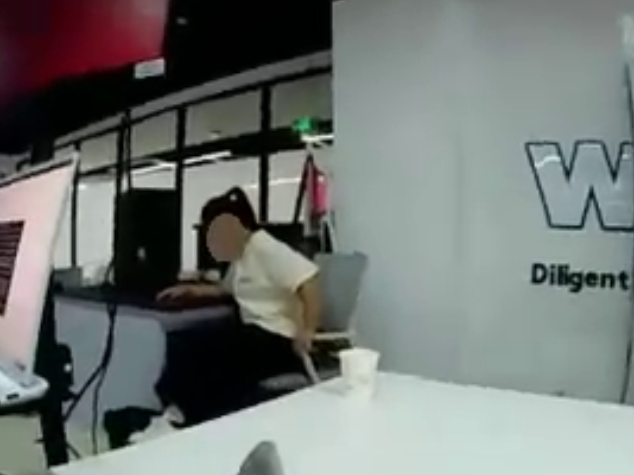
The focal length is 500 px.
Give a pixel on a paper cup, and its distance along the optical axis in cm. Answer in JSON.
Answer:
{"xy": [362, 366], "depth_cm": 87.4}

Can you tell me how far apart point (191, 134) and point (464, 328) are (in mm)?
3175

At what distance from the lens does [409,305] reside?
8.790 ft

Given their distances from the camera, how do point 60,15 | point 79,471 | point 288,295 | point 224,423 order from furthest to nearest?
1. point 288,295
2. point 224,423
3. point 79,471
4. point 60,15

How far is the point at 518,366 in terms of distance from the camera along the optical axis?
2436 mm

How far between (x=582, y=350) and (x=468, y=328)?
0.637 meters

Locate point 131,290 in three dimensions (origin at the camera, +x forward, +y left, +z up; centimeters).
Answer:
(254.2, 98.6, -27.7)

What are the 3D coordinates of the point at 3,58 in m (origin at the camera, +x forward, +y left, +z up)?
(0.436, 0.327, 0.203)

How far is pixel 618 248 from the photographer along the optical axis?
2198mm

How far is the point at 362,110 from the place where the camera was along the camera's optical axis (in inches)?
110.82

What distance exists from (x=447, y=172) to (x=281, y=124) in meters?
1.845

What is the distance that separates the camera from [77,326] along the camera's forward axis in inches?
91.78

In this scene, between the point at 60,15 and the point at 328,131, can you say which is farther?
the point at 328,131

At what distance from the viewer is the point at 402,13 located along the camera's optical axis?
2.696 m

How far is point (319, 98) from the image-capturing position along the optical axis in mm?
3866

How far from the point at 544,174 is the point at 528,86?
0.483 meters

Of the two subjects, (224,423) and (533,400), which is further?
(533,400)

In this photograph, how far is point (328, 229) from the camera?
275.0 cm
